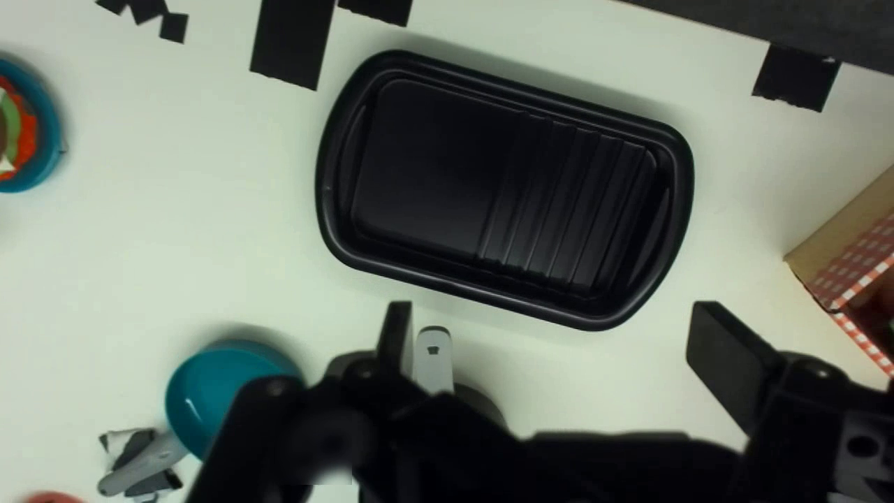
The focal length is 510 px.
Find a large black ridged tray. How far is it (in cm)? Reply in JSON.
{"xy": [503, 188], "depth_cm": 37.3}
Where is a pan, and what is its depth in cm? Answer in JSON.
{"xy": [216, 394], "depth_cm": 43.7}
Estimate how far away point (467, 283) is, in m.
0.369
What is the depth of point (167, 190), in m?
0.392
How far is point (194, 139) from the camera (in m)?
0.380
